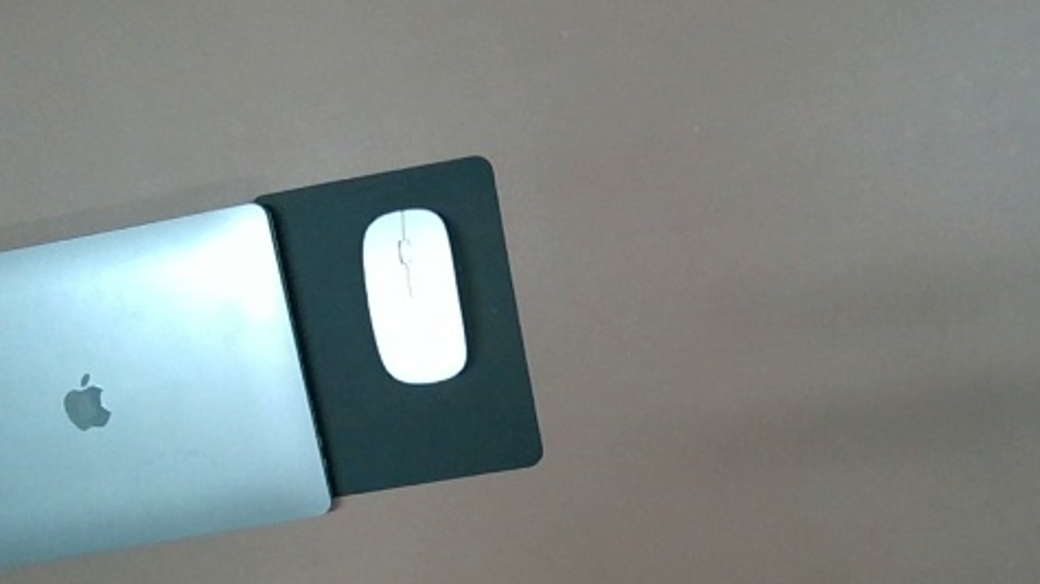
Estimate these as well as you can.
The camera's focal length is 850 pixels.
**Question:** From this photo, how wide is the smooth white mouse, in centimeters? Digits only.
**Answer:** 5.9

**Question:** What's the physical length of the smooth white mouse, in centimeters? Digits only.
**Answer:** 11.4

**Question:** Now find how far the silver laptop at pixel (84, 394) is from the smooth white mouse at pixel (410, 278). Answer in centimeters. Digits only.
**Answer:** 23.7

